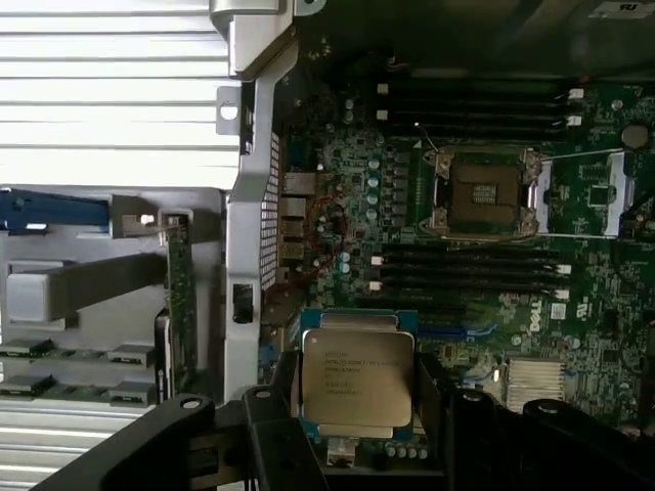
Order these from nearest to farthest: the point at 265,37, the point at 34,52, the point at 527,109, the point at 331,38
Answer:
the point at 265,37 < the point at 331,38 < the point at 527,109 < the point at 34,52

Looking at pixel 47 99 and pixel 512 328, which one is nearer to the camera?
pixel 512 328

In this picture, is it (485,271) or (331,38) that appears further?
(485,271)

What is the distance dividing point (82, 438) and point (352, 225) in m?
0.322

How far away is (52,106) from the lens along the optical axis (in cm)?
37.0

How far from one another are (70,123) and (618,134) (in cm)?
47.9

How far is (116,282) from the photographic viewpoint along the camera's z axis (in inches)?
12.35

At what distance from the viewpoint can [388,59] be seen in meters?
0.305

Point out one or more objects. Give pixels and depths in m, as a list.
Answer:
- chip (359, 377): 0.137 m

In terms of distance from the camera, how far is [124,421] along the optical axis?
368 millimetres

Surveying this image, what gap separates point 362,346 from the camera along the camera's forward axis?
137mm

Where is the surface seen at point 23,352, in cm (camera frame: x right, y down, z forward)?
(-27.4, 9.2, 36.0)

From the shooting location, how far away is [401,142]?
1.108 ft

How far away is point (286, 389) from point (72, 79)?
391 millimetres

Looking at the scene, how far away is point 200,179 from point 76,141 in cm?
12.4

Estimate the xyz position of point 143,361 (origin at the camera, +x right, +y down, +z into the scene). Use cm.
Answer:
(-16.2, 9.9, 35.5)

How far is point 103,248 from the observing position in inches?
14.56

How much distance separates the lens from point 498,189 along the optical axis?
1.085ft
